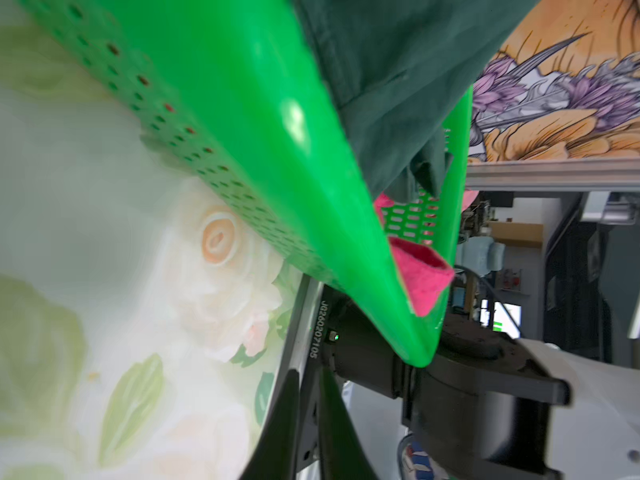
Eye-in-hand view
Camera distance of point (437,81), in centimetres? 11.8 centimetres
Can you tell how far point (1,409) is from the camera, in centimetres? 8.1 centimetres
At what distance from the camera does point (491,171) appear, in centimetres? 52.6 centimetres
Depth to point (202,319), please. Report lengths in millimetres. 138 millimetres
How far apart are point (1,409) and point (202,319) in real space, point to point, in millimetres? 69 millimetres
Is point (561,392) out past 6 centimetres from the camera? Yes
